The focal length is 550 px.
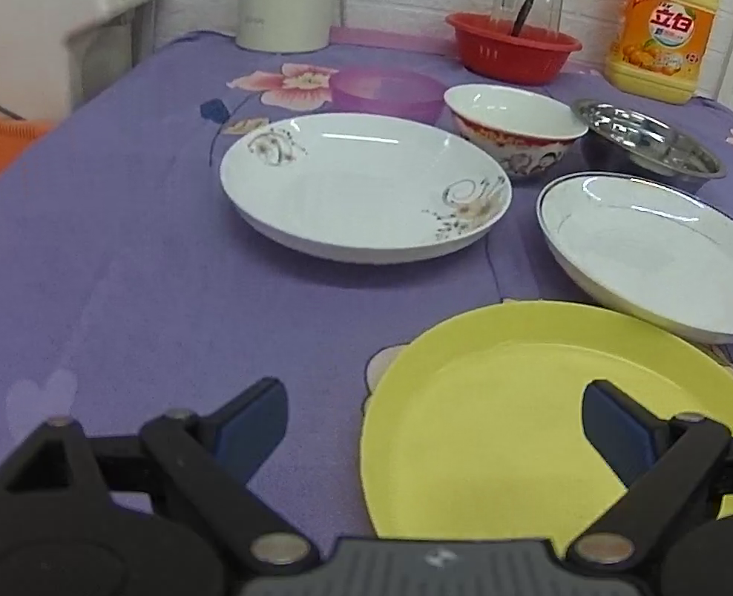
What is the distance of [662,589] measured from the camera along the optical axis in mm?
49

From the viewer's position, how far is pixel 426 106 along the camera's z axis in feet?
1.342

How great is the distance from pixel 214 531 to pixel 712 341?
0.267 m

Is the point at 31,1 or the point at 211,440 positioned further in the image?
the point at 31,1

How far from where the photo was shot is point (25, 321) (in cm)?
24.3

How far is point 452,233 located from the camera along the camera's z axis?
0.325 metres

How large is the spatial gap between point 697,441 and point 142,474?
0.099 m

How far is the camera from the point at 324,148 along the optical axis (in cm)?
39.4

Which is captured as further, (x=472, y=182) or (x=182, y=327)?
(x=472, y=182)

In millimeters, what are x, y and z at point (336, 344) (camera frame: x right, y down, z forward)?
(-14, 21, 255)

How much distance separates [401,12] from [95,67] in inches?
18.16

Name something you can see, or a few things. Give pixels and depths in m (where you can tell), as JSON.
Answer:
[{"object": "yellow plate", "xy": [503, 428], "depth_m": 0.221}, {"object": "translucent purple bowl", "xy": [388, 90]}, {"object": "red patterned band", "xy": [504, 136]}, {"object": "red plastic basket", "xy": [514, 46], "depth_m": 0.600}]

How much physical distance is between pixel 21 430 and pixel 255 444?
5.56 inches

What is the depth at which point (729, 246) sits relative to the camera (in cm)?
32.9

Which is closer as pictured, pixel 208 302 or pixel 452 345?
pixel 452 345

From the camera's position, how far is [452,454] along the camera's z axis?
0.689ft

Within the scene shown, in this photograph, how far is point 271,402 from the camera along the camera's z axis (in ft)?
0.437

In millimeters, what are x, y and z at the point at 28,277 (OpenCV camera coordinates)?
(-190, -7, 268)
